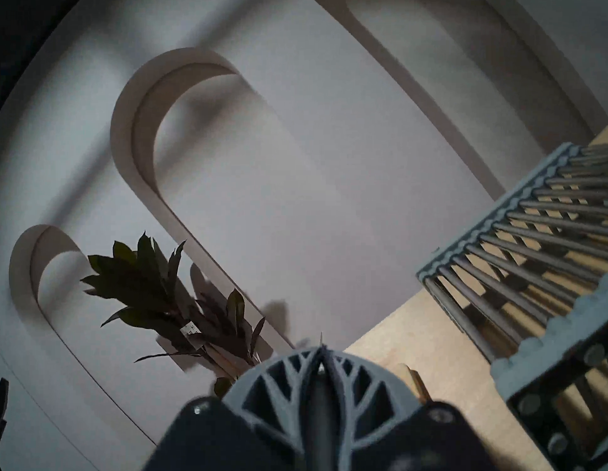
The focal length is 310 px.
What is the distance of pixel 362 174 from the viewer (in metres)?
1.414

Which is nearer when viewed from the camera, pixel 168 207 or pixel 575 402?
pixel 575 402

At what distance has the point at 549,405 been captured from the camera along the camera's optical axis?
0.102 meters

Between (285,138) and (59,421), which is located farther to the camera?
(59,421)

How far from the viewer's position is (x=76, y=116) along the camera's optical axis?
1592mm

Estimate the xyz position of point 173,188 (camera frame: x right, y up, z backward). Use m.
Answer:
(-0.740, 0.270, -1.746)

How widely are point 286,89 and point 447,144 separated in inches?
30.89

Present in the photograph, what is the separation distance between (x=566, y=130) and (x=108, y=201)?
2508 millimetres

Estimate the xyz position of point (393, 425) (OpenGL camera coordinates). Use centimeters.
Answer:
(2.2, -4.6, -6.7)

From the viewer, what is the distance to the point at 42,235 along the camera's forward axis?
6.210 feet

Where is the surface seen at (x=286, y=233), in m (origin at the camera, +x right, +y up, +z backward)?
(-0.098, 0.015, -1.680)

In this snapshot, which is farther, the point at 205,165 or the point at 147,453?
the point at 147,453

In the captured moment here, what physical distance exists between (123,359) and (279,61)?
6.533 feet

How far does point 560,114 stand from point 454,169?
0.800 m

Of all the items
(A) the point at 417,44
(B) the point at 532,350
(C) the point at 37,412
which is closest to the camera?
(B) the point at 532,350

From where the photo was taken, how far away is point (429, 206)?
54.37 inches

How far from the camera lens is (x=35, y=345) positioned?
5.797ft

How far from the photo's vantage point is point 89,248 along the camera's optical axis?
5.344ft

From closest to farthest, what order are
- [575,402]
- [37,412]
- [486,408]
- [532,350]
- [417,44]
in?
[532,350] → [575,402] → [486,408] → [417,44] → [37,412]

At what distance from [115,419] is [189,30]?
242.4 cm

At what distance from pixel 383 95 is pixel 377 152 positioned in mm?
264

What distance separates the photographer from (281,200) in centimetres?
166.9

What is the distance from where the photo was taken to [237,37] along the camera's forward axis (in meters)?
1.452
